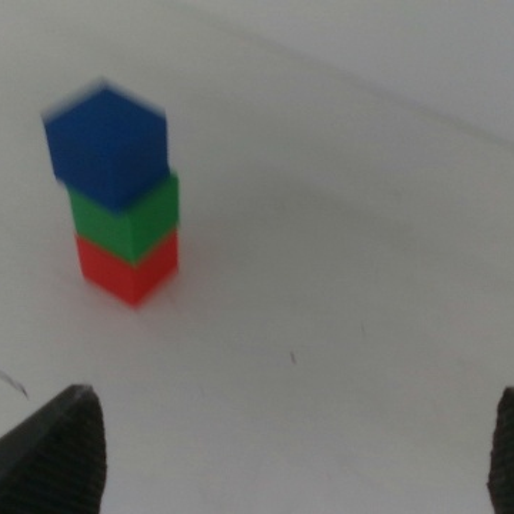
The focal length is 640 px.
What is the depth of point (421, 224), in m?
0.550
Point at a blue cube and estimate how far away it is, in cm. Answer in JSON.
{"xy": [106, 136], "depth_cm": 36.8}
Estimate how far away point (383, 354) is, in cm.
45.9
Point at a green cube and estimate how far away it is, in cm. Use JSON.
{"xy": [126, 233], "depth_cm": 40.9}
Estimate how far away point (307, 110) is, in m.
0.629
